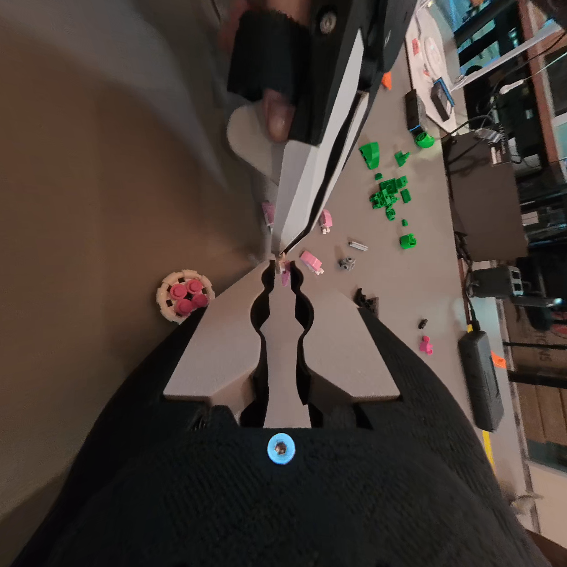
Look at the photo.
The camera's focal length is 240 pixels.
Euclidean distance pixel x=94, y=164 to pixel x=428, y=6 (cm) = 65.5
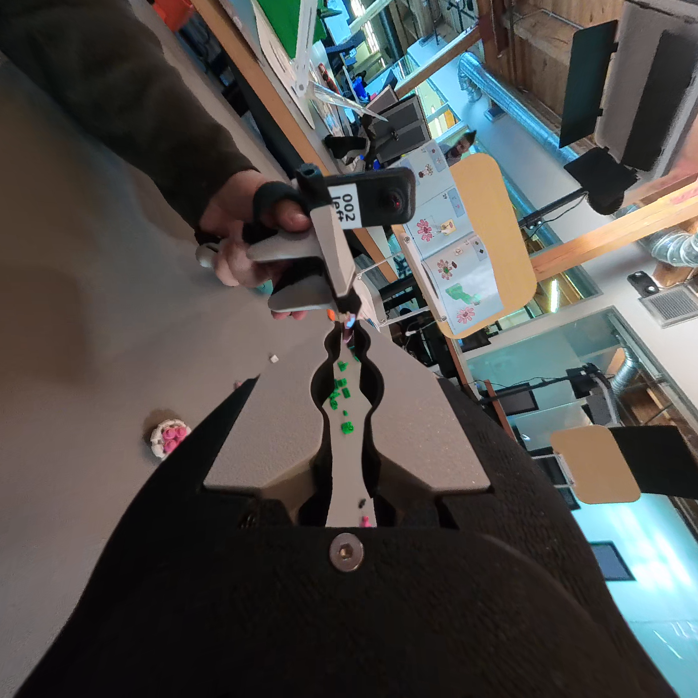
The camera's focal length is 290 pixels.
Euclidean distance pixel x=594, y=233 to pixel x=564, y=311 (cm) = 132.7
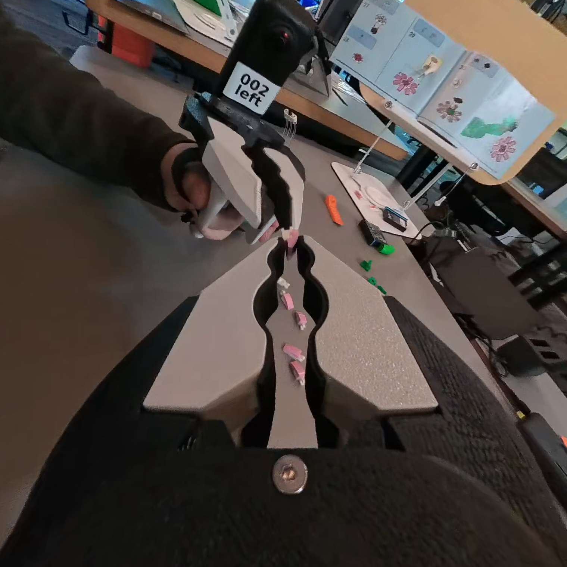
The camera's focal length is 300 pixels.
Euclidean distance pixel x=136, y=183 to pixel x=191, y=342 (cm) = 25.4
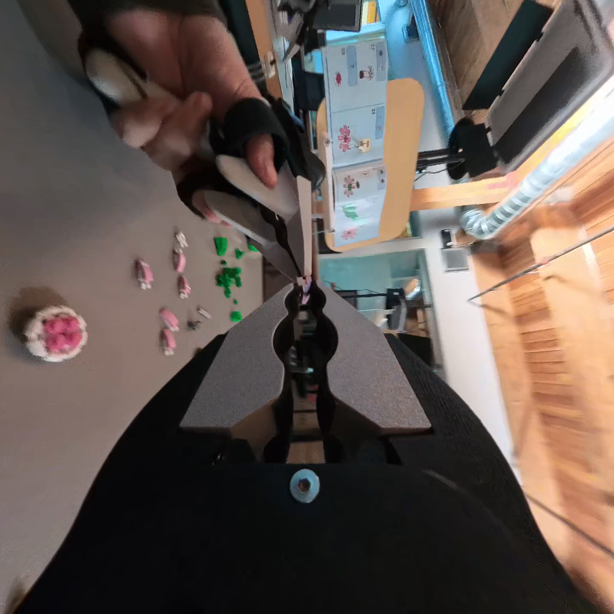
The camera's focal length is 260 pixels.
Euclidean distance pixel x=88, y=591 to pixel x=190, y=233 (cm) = 28.8
